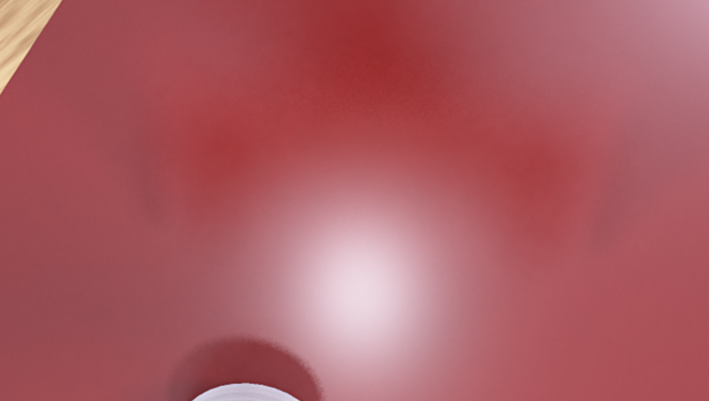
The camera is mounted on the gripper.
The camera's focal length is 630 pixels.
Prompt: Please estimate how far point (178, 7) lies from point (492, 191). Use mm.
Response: 75 mm

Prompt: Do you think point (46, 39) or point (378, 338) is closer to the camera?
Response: point (46, 39)

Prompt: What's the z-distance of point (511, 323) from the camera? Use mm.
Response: 149 mm

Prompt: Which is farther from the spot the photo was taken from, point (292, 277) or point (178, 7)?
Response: point (292, 277)

